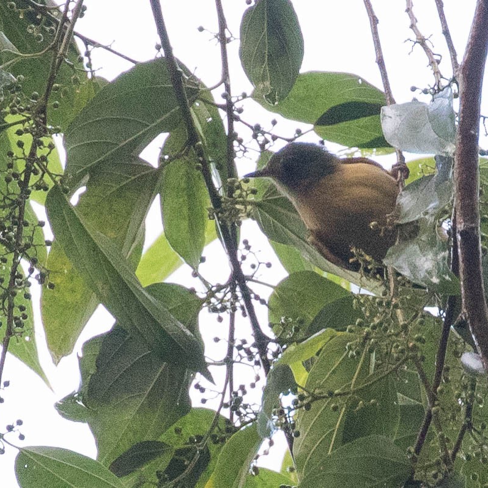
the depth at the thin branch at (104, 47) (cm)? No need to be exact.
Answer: Around 57 cm.
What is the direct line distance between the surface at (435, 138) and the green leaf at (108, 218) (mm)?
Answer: Just about 184 mm.
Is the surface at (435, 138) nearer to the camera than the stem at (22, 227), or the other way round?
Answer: It looks like the surface at (435, 138) is nearer.
